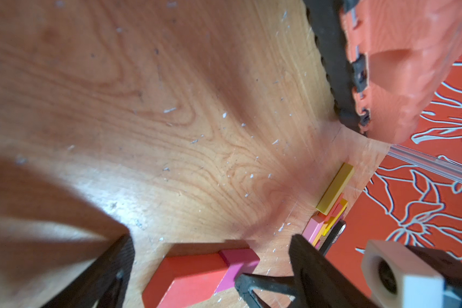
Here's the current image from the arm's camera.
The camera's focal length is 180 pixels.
teleop check: sideways distance from claw to the spare blocks at (x=336, y=188)?
[A] left: 8in
[B] right: 8in
Answer: [B] right: 8in
After going 3in forward, am I still short of the spare blocks at (x=336, y=188)?
[A] No
[B] Yes
Answer: [B] Yes
